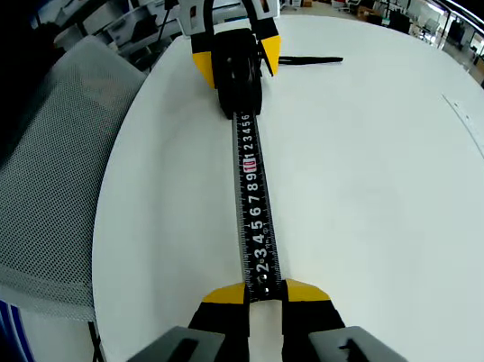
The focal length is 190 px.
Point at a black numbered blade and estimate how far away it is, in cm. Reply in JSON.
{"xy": [258, 245], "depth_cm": 12.5}
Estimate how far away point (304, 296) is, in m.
0.082
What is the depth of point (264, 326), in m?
0.111
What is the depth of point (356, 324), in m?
0.105
